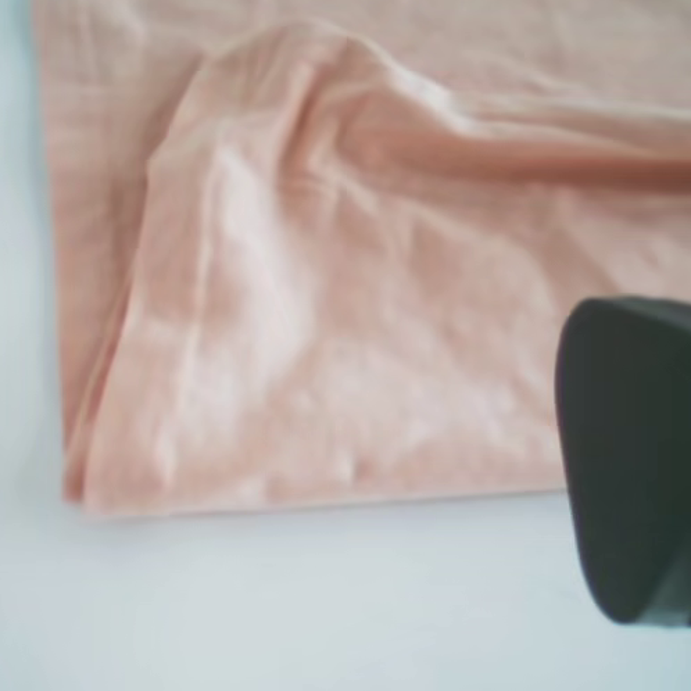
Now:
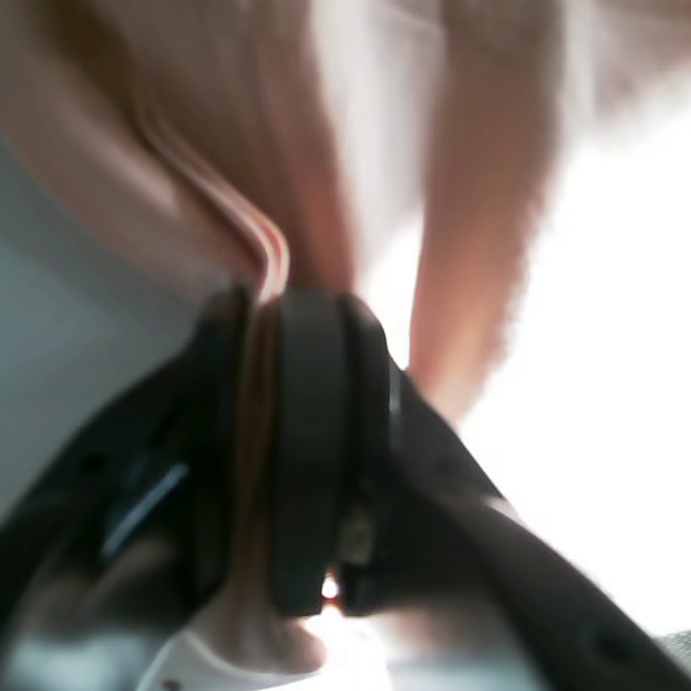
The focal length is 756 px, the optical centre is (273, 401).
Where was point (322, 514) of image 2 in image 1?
moved
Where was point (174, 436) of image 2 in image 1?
on the gripper
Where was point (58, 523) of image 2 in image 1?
on the gripper
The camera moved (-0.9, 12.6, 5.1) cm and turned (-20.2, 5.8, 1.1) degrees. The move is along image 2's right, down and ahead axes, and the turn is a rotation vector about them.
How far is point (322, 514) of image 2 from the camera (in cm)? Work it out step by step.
In image 1: it moved, so can't triangulate
Estimated depth ≈ 9.5 cm
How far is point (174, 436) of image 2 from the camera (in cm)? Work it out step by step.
In image 1: it moves with the camera, so can't triangulate
Estimated depth ≈ 9.1 cm
